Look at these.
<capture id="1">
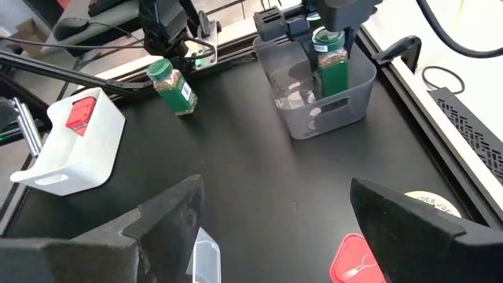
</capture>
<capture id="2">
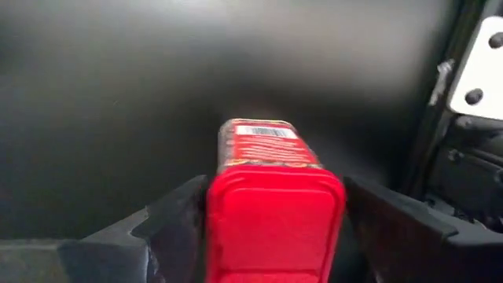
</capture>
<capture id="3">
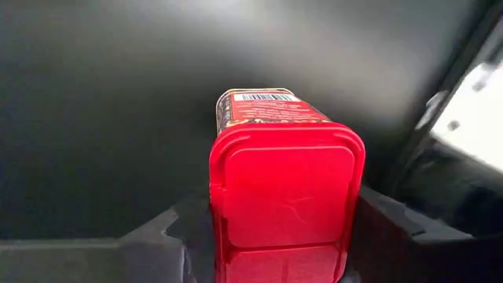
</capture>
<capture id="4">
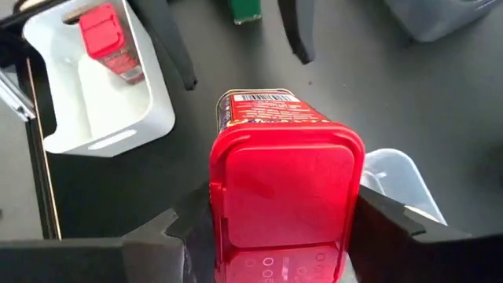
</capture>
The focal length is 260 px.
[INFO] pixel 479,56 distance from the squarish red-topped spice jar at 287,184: 39.8 cm.
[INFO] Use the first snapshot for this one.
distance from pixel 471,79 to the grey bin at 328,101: 146.8 cm.
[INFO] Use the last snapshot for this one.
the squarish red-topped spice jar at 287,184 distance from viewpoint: 7.7 cm.
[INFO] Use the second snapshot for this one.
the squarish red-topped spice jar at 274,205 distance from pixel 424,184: 12.0 cm.
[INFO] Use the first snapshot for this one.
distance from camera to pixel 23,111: 56.3 cm.
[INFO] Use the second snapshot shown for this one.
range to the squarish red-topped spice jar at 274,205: 8.6 cm.
